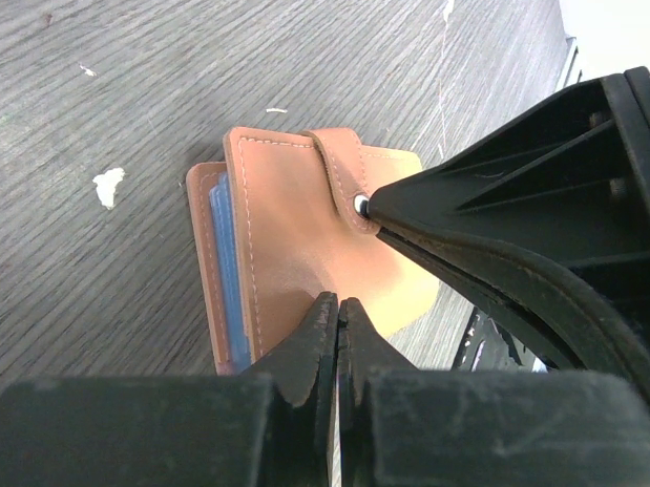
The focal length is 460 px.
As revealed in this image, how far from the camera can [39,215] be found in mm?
102

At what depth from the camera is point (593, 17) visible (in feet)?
1.637

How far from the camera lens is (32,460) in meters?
0.031

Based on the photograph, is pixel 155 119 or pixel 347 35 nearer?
pixel 155 119

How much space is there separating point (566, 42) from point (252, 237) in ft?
1.726

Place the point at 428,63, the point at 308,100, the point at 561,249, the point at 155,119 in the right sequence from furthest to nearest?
the point at 428,63 → the point at 308,100 → the point at 155,119 → the point at 561,249

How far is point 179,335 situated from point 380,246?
0.079m

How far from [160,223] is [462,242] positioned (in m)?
0.079

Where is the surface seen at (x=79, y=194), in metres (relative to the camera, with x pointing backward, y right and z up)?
(-0.108, -0.057, 0.011)

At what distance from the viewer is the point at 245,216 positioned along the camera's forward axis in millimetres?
125

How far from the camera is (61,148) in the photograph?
105 millimetres

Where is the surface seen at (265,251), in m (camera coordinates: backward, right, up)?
(-0.130, -0.017, -0.002)

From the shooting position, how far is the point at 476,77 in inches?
11.53

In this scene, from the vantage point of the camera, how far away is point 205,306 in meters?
0.133

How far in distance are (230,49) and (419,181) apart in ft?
0.237

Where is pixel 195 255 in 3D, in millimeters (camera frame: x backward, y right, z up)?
(-131, -37, -3)

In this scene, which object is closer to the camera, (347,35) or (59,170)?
(59,170)

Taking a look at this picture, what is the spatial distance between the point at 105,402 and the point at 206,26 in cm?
12.9

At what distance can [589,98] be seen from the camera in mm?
118

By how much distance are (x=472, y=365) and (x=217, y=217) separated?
0.688 ft

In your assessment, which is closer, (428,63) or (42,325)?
(42,325)

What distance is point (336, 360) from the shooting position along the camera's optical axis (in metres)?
0.095

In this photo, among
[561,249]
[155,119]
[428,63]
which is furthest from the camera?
[428,63]
